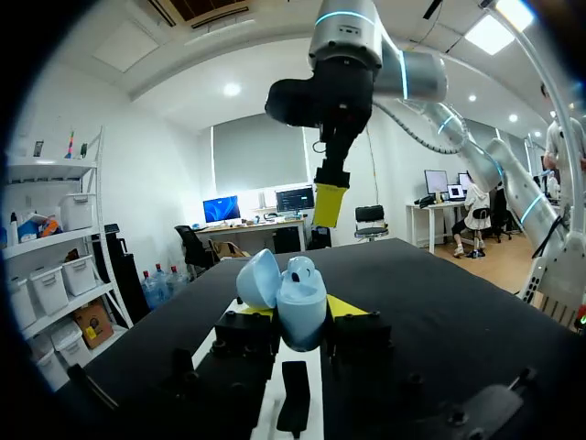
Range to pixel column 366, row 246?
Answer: About 63.1 centimetres from the camera.
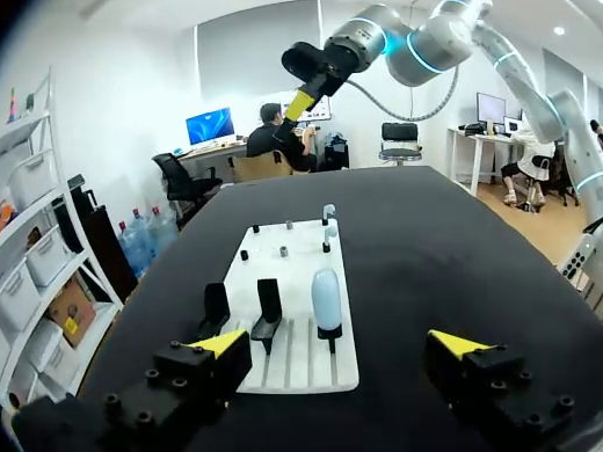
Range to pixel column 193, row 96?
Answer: About 256.8 centimetres from the camera.
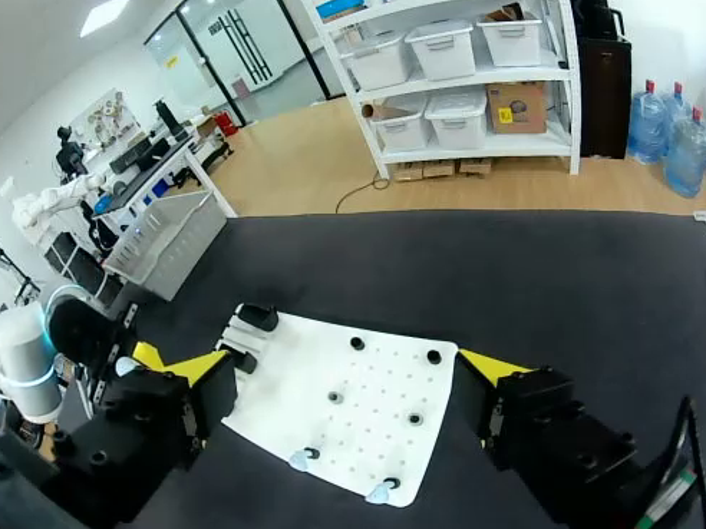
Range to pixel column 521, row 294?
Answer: About 27.1 centimetres from the camera.
